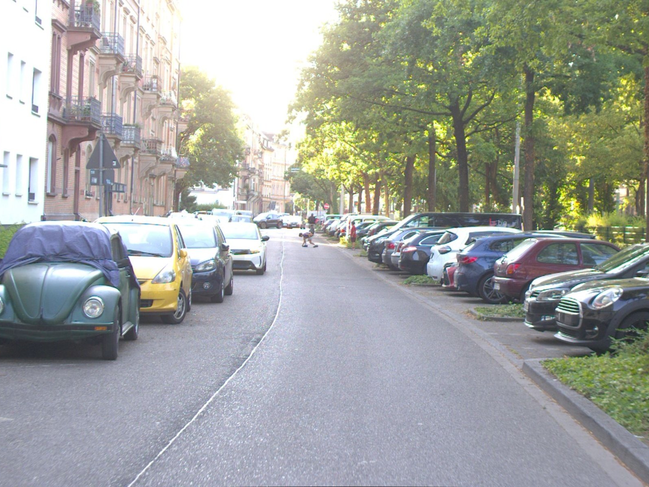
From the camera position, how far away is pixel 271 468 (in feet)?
29.1

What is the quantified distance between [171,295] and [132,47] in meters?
45.6

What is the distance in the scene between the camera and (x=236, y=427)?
10536 mm

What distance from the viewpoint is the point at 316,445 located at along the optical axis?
9.69m

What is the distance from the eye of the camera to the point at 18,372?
14.0 meters

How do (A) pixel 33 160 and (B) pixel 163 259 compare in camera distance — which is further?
(A) pixel 33 160

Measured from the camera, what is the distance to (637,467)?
872cm

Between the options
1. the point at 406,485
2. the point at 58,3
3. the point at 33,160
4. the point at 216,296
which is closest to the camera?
the point at 406,485

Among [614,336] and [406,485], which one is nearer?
[406,485]

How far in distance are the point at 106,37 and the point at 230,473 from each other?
48.2 metres

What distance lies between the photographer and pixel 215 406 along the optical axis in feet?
38.1

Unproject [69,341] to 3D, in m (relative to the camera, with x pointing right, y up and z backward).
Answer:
(-2.66, -1.01, -14.51)

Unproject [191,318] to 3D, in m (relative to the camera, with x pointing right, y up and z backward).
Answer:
(-1.92, -1.07, -20.07)

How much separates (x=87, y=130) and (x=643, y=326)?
40286 millimetres

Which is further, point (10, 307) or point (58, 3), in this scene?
point (58, 3)

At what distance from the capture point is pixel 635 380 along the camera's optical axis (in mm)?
12130

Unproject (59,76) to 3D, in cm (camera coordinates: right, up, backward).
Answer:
(-930, 584, -4885)

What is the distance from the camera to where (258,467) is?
882 centimetres

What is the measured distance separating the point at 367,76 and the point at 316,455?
3612 centimetres

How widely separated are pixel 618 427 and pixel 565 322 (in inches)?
257

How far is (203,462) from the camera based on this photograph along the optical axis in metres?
9.00

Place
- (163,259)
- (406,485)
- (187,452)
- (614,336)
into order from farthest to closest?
(163,259) → (614,336) → (187,452) → (406,485)

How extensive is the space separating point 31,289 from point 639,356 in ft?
21.1
